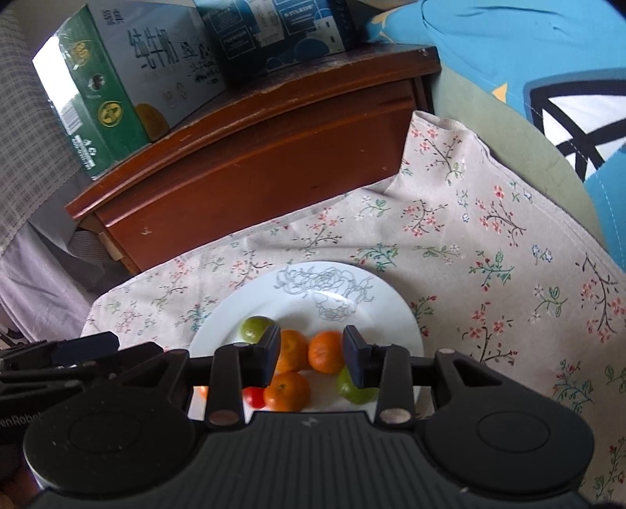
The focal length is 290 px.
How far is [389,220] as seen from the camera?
29.8cm

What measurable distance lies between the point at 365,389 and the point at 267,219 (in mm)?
247

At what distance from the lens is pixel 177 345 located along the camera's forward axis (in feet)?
0.906

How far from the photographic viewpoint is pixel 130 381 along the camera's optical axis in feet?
0.214

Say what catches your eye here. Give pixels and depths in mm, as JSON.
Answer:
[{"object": "tangerine", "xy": [327, 351], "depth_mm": 193}]

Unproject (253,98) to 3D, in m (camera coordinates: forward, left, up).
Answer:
(0.241, 0.052, 0.155)

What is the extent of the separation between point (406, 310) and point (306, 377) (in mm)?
91

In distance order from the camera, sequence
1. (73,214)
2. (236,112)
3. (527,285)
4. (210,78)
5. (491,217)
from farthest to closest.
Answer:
1. (210,78)
2. (73,214)
3. (236,112)
4. (491,217)
5. (527,285)

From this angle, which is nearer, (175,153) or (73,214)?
(175,153)

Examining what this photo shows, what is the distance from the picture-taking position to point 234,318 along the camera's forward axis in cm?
26.9

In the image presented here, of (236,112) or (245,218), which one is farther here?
(245,218)

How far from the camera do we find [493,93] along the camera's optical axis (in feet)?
0.522

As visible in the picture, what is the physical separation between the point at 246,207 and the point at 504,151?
0.925ft

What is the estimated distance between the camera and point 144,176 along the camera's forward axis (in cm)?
27.8

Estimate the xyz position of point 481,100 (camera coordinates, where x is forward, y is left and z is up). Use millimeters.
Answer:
(183, -143, 136)

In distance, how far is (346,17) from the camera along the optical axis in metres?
0.344

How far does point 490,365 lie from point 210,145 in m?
0.324

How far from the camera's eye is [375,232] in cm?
29.6
